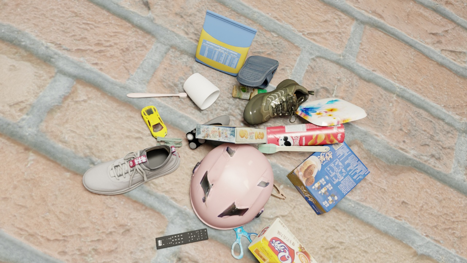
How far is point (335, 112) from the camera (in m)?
1.053
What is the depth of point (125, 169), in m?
0.839
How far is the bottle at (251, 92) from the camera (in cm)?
108.3
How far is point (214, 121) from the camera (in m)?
0.980
